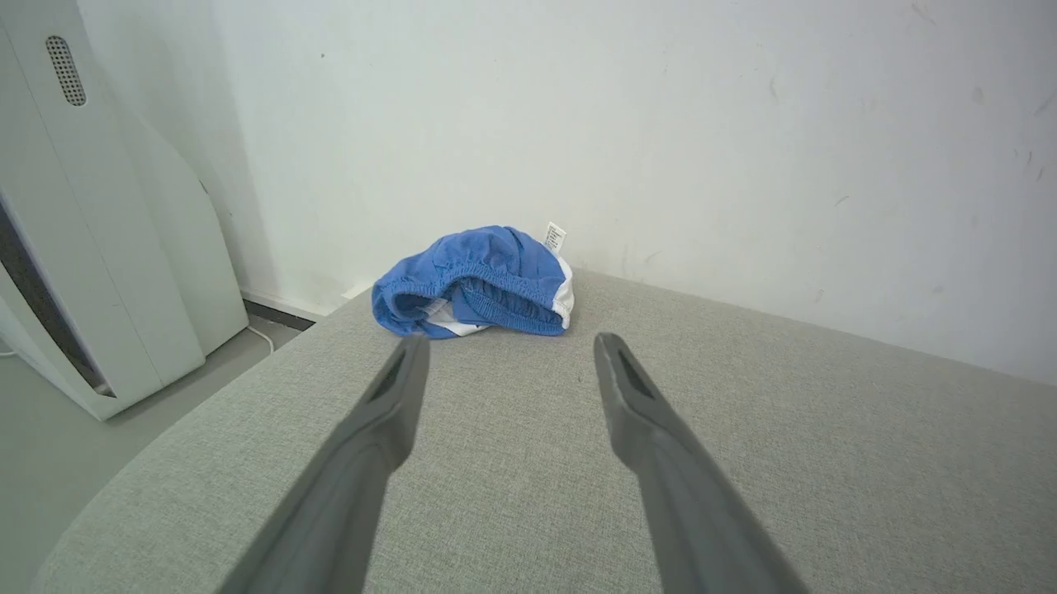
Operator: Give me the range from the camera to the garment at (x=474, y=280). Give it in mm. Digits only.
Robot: 347
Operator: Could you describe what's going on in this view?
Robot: A crumpled piece of blue and white fabric with an elasticated edge and a small tag lies on a grey, fabric-like surface against a scuffed white wall. Two grey gripper fingers reach in from the bottom of the picture. On the left, a white cabinet-like object stands on a grey floor, with a thin white cable near it.
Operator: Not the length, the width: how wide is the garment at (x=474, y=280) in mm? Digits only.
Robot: 91
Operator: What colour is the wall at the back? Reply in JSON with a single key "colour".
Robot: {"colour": "white"}
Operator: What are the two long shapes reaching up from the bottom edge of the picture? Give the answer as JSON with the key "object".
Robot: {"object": "gripper fingers"}
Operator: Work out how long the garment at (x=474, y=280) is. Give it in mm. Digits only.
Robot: 178
